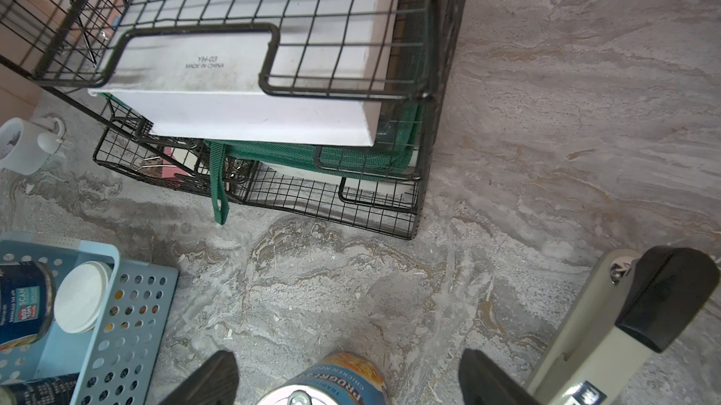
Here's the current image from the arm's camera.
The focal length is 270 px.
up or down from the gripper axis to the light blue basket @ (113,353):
down
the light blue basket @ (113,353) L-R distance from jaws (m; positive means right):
-0.241
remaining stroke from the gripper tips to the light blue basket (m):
0.116
